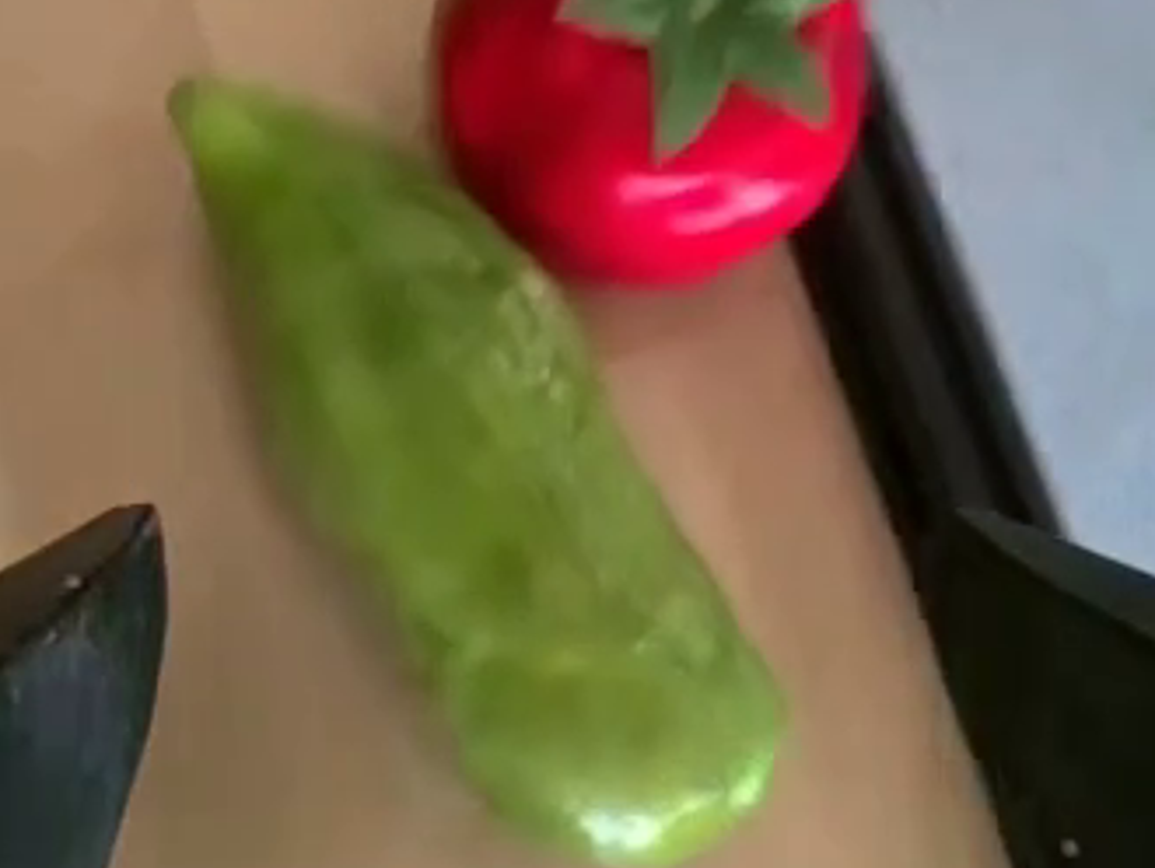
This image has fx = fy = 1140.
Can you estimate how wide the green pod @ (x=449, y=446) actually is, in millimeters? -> 44
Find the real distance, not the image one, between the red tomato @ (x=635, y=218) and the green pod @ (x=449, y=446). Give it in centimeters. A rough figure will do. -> 4
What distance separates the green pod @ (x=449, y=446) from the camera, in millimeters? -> 152
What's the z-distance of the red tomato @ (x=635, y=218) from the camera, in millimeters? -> 164
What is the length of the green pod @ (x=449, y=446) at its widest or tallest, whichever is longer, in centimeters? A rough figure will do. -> 12
